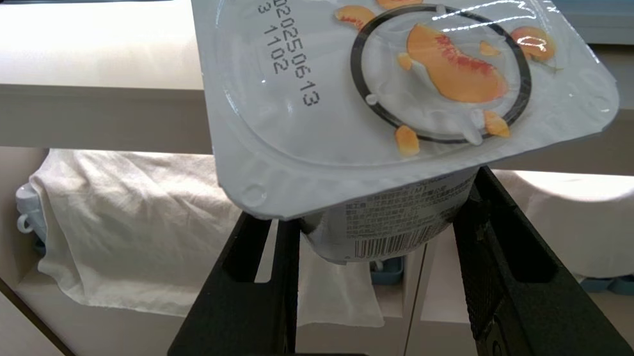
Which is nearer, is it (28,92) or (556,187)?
(28,92)

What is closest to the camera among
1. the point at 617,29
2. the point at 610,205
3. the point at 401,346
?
the point at 617,29

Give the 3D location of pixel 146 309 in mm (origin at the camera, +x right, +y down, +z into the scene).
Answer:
(-341, 264, 847)

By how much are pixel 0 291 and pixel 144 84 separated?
2.174 feet

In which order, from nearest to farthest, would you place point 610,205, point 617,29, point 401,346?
point 617,29
point 610,205
point 401,346

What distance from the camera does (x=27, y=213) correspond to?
85.5 centimetres

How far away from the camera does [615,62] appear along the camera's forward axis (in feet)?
1.629

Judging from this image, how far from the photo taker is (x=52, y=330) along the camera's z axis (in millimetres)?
998

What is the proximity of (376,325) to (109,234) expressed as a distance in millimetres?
567

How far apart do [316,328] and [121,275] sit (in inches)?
16.48

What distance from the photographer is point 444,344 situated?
839 mm

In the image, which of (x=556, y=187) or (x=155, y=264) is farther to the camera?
(x=155, y=264)

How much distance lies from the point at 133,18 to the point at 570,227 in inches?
31.84

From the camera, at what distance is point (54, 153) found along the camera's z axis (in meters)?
0.917

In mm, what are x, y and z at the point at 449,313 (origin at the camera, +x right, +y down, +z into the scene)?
(258, 265, 796)

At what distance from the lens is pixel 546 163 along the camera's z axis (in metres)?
0.494

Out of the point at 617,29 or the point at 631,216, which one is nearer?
the point at 617,29

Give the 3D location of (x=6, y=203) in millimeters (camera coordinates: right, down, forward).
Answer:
(-616, 51, 853)

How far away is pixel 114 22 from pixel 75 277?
53.9cm

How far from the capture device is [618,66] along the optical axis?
489 mm

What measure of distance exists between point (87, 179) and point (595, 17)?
91.0 cm

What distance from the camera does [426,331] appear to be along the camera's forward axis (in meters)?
0.813

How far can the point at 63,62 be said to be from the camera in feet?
1.811
